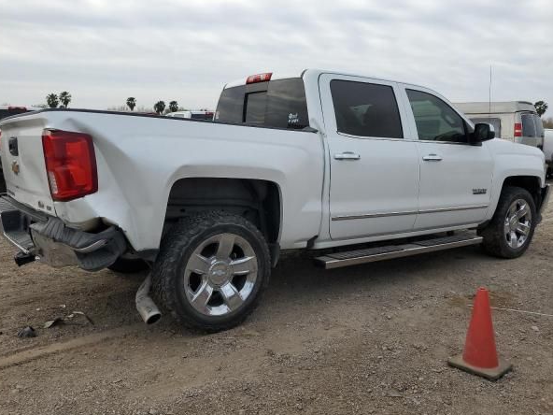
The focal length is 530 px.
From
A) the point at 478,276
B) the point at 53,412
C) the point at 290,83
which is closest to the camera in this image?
the point at 53,412

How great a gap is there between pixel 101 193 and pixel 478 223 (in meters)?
4.26

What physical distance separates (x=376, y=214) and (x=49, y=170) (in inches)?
108

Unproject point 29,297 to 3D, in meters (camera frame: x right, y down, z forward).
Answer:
(-2.12, 0.77, 4.54)

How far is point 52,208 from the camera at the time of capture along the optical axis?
345cm

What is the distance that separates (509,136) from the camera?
13887mm

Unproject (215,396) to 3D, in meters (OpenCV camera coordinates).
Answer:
(-0.35, 1.07, 3.01)

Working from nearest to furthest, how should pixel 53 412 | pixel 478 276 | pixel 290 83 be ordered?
pixel 53 412 → pixel 290 83 → pixel 478 276

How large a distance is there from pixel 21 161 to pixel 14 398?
1.69 meters

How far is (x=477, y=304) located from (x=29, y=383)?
2.75 metres

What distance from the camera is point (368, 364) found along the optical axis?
343 centimetres

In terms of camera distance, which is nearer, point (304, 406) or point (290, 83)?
point (304, 406)

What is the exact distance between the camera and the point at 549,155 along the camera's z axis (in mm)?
16027

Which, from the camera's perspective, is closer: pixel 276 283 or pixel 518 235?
pixel 276 283

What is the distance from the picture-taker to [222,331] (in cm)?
387

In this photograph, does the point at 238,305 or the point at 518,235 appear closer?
the point at 238,305

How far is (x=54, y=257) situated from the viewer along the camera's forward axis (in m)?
3.43

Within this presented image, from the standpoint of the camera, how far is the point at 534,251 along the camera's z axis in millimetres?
6715

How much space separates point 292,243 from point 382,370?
1316 millimetres

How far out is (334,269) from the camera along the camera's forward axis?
5638 mm

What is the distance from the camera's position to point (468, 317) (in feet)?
14.2

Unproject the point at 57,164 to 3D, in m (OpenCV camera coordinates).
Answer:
(-1.33, -0.26, 3.21)

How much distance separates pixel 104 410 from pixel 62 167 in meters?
1.43
